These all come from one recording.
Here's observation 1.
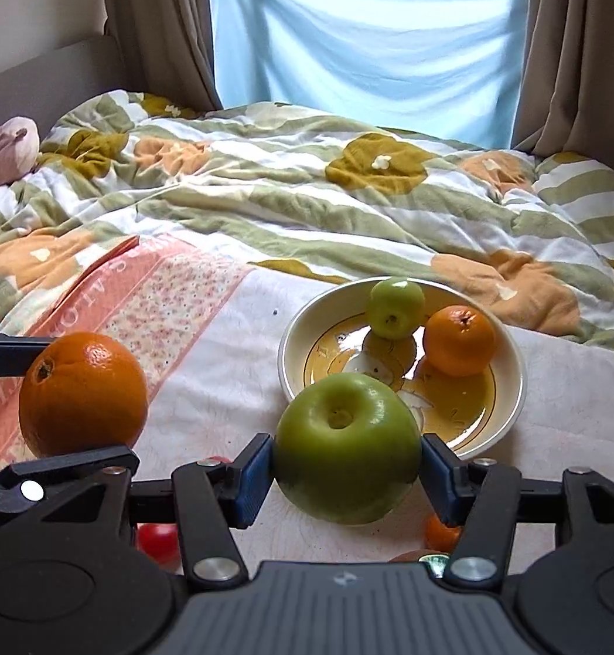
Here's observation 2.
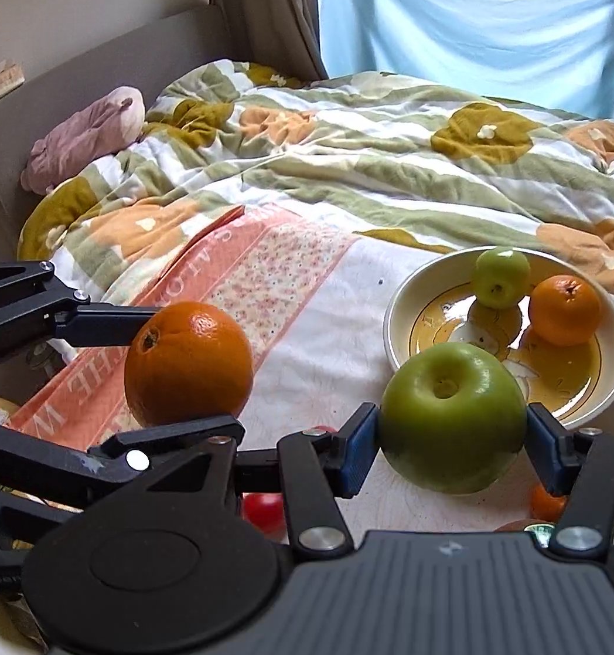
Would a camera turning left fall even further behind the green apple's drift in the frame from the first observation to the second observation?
yes
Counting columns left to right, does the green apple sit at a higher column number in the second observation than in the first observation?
yes
